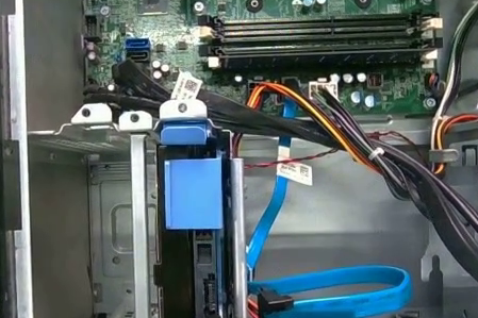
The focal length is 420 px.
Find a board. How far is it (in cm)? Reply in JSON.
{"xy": [116, 0], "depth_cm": 29.8}
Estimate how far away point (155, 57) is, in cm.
29.7
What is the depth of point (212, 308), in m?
0.163
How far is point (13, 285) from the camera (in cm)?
14.9
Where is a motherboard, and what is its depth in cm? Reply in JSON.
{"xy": [236, 2], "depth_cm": 29.6}
